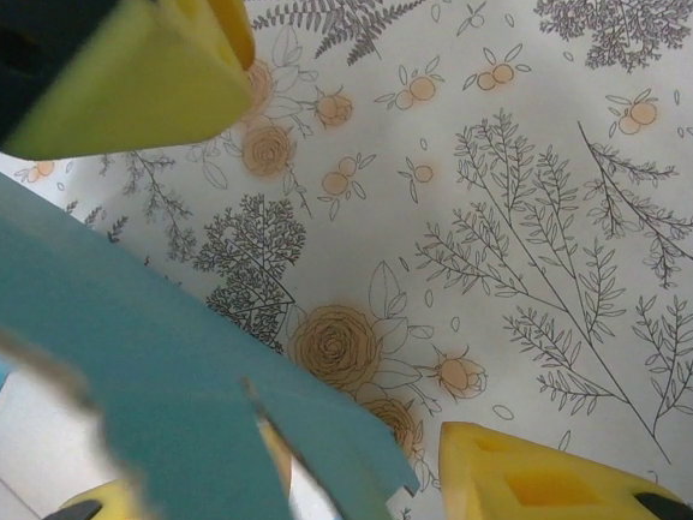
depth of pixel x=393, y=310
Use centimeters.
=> 20.6 centimeters.
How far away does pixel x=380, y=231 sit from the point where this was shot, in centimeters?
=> 21.5 centimeters.
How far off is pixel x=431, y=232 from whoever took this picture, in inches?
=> 8.2 inches.
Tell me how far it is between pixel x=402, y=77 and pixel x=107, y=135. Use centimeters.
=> 17.9 centimeters.
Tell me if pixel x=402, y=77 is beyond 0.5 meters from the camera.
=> No.
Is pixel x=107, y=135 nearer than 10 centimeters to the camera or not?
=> Yes.
